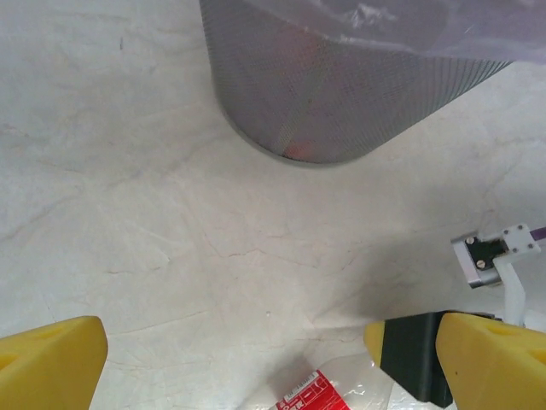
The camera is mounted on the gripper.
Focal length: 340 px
Scanning the image column by column from right to left, which do you reach first, the bottle near (309, 394) or the dark block near (414, 362)?
the dark block
Going straight to the dark block near (414, 362) from the bottle near (309, 394), does the wrist move toward the image's left or right side?
right
